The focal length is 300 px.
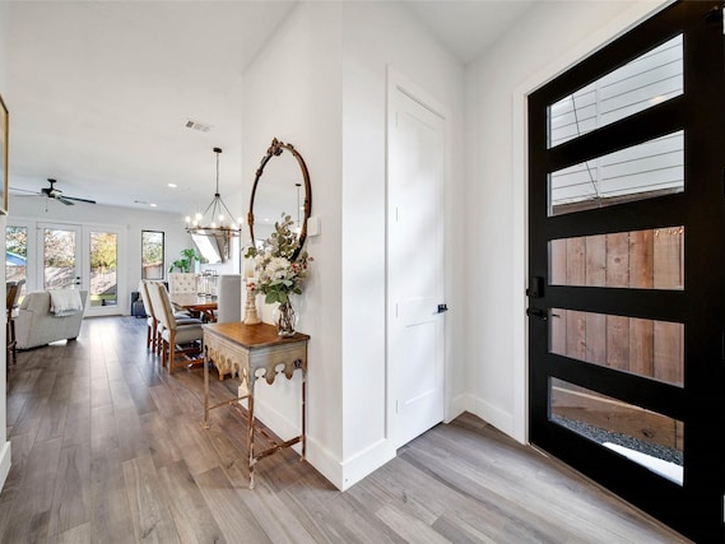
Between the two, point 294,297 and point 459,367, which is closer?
point 294,297

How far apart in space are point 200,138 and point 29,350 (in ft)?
12.7

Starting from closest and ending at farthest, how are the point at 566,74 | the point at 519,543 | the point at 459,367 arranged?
the point at 519,543 < the point at 566,74 < the point at 459,367

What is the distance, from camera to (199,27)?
213cm

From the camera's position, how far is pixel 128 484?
5.23ft

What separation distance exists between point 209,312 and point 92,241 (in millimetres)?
5783

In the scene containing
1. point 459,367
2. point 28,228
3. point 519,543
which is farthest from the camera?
point 28,228

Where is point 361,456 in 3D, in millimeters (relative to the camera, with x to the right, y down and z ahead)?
(-14, 1054, 1706)

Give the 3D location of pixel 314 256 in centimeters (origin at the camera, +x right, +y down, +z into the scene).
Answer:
(-30, -9, 183)

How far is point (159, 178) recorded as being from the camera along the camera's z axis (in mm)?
5432

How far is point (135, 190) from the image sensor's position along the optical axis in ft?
20.1

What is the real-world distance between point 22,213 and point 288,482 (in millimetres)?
9035

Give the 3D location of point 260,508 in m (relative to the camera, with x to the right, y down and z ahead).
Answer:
(-0.51, 1.17, 1.46)

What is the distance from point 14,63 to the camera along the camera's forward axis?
2417mm

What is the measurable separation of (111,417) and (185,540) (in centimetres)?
162

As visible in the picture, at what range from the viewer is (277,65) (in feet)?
7.14

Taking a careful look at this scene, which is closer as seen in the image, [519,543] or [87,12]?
[519,543]

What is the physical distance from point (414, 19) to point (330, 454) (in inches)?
112

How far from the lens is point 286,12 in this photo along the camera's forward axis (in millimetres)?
2036

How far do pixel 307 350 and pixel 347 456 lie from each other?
624mm

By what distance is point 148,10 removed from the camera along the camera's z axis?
6.51 feet

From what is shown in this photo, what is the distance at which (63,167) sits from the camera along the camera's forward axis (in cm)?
479

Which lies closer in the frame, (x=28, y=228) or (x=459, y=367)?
(x=459, y=367)
